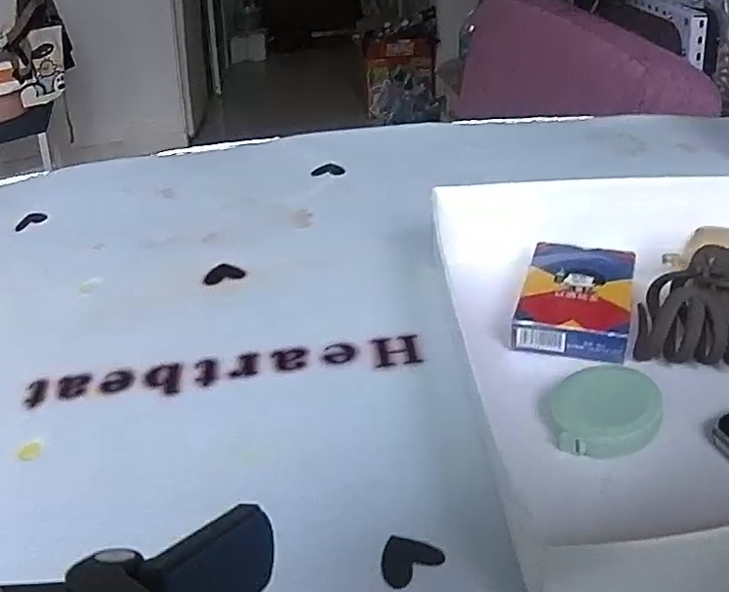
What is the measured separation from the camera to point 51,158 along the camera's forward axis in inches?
85.54

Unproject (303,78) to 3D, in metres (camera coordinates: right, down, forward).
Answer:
(-0.348, -1.139, 3.730)

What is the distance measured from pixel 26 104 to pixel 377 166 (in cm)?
183.5

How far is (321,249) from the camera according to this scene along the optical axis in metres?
0.479

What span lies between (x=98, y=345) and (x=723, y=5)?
2.916 feet

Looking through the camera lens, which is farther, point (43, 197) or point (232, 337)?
point (43, 197)

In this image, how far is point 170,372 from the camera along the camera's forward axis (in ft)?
1.234

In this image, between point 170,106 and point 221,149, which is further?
point 170,106

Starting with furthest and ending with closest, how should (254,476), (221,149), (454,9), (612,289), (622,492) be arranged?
(454,9) → (221,149) → (612,289) → (254,476) → (622,492)

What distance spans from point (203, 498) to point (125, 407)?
3.27 inches

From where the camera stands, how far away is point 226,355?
1.264 ft

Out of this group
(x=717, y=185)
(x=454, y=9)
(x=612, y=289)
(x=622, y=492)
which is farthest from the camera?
(x=454, y=9)

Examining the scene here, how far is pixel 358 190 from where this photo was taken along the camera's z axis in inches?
21.84

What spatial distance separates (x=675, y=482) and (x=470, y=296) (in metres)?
0.170

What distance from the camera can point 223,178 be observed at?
59.9 cm

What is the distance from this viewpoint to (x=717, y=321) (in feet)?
1.045

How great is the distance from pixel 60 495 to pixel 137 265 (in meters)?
0.208

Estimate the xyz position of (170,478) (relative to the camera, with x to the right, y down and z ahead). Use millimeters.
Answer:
(-88, 78, 308)

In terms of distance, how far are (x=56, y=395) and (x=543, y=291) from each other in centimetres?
26.7

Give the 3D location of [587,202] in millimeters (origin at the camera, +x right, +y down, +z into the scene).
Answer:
(135, -58, 429)

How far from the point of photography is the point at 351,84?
11.744 feet

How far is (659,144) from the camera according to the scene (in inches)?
24.32

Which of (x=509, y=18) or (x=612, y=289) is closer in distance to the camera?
(x=612, y=289)
